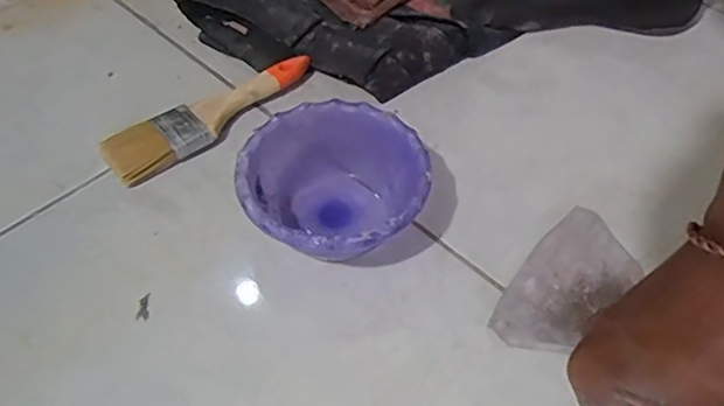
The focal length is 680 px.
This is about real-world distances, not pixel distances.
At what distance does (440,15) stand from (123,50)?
0.969ft

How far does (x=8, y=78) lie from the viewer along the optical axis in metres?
0.594

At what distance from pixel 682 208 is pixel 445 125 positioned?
0.628ft

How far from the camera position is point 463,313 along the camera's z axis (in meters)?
0.447

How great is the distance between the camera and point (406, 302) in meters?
0.453

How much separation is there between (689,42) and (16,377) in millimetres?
612

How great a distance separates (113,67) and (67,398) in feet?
1.030

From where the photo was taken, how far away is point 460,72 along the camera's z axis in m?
0.607

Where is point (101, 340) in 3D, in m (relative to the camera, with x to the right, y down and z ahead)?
(-0.168, 0.088, 0.435)

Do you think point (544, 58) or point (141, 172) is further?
point (544, 58)

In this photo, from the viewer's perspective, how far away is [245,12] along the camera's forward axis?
0.611 meters

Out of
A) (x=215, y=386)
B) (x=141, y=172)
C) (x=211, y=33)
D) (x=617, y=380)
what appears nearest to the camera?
(x=617, y=380)

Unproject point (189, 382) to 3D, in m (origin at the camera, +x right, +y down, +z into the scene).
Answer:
(-0.106, 0.111, 0.417)

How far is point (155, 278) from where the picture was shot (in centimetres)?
46.5

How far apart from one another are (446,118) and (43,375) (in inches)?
13.94

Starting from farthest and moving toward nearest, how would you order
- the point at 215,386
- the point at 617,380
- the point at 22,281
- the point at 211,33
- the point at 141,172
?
the point at 211,33
the point at 141,172
the point at 22,281
the point at 215,386
the point at 617,380

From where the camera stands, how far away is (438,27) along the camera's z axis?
586 millimetres

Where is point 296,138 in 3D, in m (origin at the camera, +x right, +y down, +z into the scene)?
(-0.049, -0.048, 0.499)

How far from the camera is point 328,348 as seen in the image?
42.9 centimetres

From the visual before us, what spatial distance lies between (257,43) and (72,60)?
17.4 centimetres

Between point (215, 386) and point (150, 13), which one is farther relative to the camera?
point (150, 13)

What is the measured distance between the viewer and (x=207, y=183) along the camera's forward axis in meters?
0.520

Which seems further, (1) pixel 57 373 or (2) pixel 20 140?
(2) pixel 20 140
